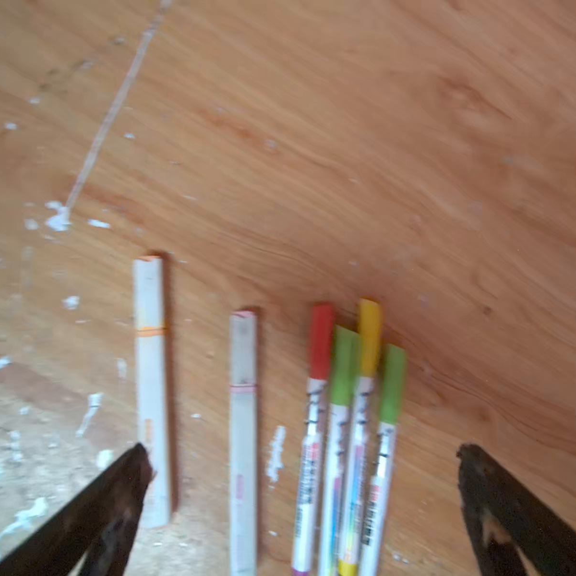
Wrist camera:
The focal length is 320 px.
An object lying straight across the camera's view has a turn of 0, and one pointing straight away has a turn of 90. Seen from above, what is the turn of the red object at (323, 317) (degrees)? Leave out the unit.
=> 89
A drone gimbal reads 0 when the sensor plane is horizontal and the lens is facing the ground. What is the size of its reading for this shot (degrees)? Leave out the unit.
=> 9
